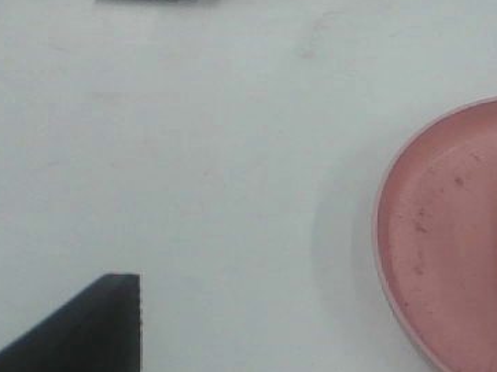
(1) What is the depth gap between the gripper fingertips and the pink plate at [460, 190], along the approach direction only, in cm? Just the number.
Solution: 27.7
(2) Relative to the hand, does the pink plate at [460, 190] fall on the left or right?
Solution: right
